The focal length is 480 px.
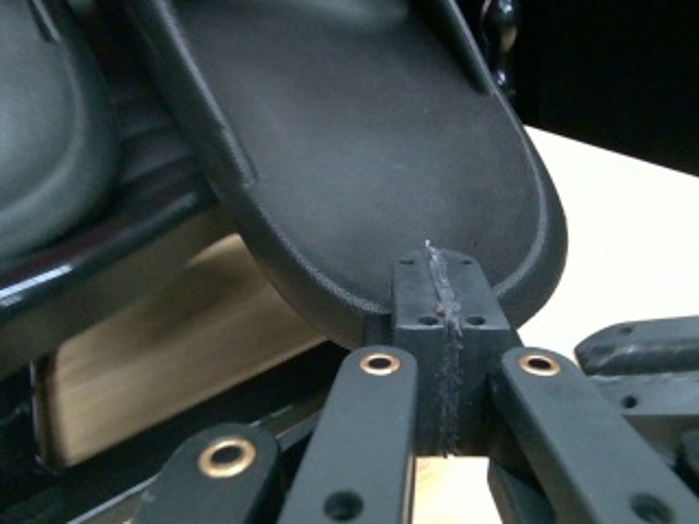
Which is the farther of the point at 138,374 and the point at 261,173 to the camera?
the point at 138,374

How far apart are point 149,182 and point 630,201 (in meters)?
0.337

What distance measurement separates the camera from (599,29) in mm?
1155

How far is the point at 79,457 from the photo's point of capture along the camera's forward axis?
217 mm

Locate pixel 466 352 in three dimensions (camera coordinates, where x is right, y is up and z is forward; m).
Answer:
(0.019, -0.015, 0.075)

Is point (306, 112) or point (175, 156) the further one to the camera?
point (175, 156)

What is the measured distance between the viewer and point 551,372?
0.065 meters

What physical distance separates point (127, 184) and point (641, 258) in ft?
0.950

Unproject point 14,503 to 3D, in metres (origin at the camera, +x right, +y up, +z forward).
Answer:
(-0.125, -0.091, 0.187)

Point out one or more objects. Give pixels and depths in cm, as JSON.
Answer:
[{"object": "shoe", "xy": [359, 140], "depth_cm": 14.0}]

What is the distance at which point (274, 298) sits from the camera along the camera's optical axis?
0.297 m

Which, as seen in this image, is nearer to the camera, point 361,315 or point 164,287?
point 361,315

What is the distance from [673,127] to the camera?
1.056 metres

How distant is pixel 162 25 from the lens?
0.106m

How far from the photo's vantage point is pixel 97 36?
188 millimetres

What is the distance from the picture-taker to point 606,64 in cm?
115.9

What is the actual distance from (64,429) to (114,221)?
0.141 m

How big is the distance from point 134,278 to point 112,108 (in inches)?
2.44
